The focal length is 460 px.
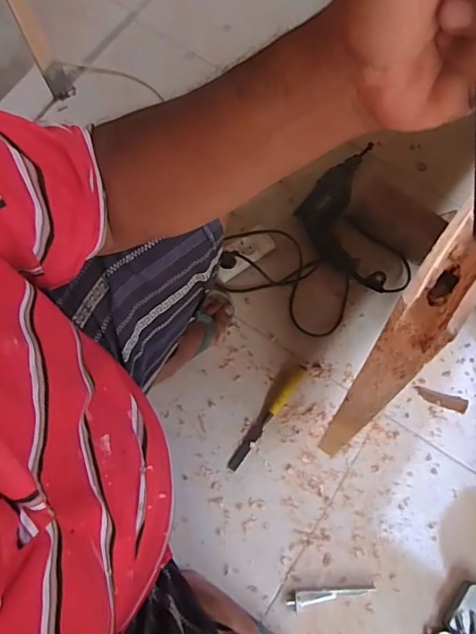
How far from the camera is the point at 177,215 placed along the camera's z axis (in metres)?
0.351

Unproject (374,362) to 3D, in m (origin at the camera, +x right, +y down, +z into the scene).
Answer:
(0.102, 0.034, 0.345)

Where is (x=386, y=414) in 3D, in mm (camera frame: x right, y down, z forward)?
(293, 192, 914)

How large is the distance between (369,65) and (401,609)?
0.900m

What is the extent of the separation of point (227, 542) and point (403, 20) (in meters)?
0.852

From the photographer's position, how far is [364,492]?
34.38 inches

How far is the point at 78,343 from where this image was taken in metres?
0.399

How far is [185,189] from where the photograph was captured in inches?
13.14

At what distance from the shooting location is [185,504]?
2.843ft

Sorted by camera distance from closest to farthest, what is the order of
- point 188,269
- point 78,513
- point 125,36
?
1. point 78,513
2. point 188,269
3. point 125,36

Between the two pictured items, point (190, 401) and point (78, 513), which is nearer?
point (78, 513)

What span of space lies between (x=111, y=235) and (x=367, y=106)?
8.84 inches

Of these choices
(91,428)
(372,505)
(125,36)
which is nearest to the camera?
(91,428)

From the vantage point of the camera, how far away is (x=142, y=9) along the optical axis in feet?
3.934

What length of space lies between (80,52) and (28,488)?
1253 mm

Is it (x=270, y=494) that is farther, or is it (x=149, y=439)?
(x=270, y=494)

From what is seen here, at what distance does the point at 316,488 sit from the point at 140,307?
55.3 cm

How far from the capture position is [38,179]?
0.299m

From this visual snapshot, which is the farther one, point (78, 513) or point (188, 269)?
point (188, 269)

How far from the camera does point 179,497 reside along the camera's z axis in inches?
34.17

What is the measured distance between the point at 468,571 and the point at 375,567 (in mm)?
172

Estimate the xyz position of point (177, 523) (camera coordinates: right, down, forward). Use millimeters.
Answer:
(-111, 382, 856)

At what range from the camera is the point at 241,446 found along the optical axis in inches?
34.80
